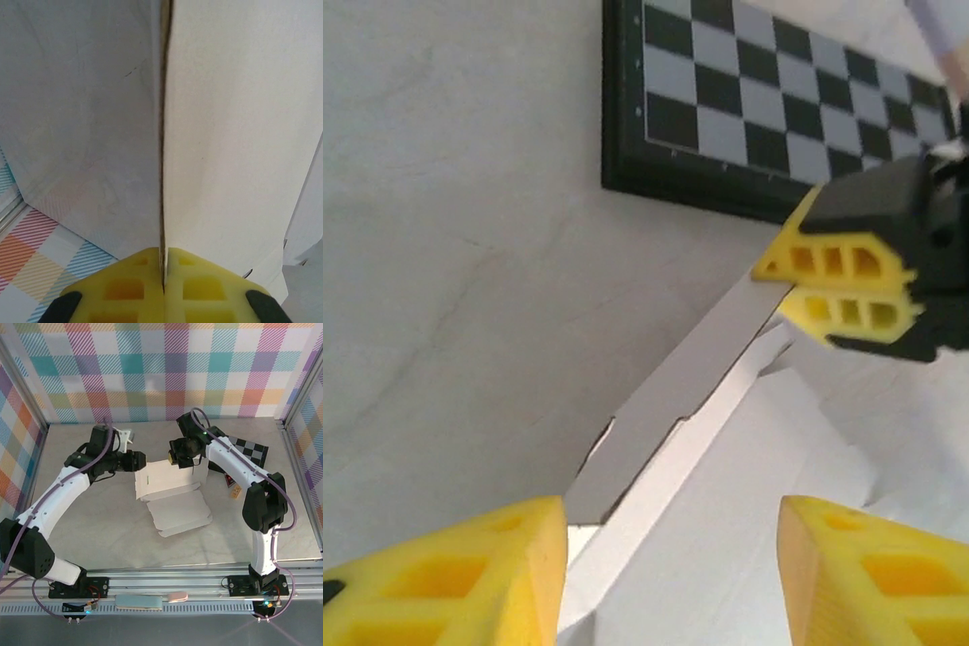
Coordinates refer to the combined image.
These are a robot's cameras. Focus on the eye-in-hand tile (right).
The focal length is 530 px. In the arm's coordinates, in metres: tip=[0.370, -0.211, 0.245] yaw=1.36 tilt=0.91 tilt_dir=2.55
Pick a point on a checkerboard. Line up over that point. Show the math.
Checkerboard: at (782, 109)
Going straight down, the gripper lands at: (597, 525)
Offset right in the image ≈ 0.180 m
Offset up in the image ≈ 0.309 m
Image right, in the arm's axes = (cos(yaw), sin(yaw)) = (cos(1.36), sin(1.36)) = (0.209, 0.978)
Image up, in the arm's axes = (-sin(yaw), cos(yaw)) = (-0.978, 0.209)
Move = offset right · image right + offset up · image up = 0.180 · (0.209, 0.978) + 0.309 · (-0.978, 0.209) = (-0.265, 0.241) m
New position = tip + move = (0.370, -0.211) + (-0.265, 0.241) = (0.105, 0.030) m
Length of the move = √((-0.265)² + 0.241²) = 0.358 m
Lined up already (within 0.02 m)? 0.358 ≥ 0.02, so no
